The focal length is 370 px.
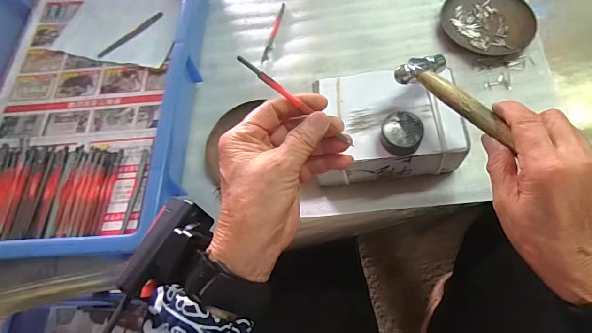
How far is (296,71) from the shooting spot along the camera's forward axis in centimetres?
46.0

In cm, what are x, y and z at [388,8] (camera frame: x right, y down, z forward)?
(12.6, -21.3, 47.8)

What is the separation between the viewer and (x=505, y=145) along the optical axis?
0.882 ft

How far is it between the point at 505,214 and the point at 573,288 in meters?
0.059

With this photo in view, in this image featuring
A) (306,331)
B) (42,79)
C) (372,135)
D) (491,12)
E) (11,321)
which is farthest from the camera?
(11,321)

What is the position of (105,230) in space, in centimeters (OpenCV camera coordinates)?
(-19.7, 6.6, 40.7)

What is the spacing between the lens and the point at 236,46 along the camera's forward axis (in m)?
0.490

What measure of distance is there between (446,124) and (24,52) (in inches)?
21.70

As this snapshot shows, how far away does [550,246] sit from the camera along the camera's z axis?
234 mm

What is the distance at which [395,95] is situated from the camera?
1.183ft

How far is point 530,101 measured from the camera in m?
0.401

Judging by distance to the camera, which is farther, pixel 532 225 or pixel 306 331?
pixel 306 331

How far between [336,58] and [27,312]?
2.022 ft

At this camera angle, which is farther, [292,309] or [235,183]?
[292,309]

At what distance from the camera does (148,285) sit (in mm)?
255

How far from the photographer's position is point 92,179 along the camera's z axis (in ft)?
1.393

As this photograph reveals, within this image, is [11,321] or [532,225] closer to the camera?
[532,225]

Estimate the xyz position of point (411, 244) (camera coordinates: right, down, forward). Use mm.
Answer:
(275, 183, 866)

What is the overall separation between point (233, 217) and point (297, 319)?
0.218 metres

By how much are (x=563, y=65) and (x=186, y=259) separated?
470 millimetres

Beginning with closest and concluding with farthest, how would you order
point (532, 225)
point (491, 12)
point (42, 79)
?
point (532, 225) → point (491, 12) → point (42, 79)

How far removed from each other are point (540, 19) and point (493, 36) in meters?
0.073

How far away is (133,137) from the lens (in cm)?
45.1
